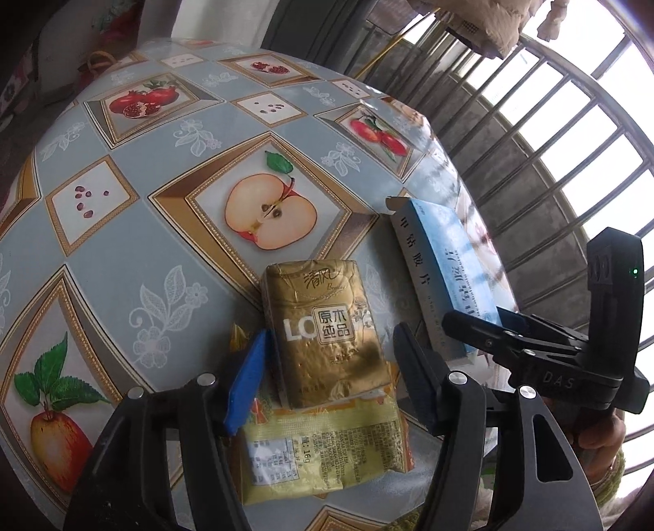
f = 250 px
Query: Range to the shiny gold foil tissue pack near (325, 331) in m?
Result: 0.112
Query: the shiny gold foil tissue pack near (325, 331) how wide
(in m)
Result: 0.048
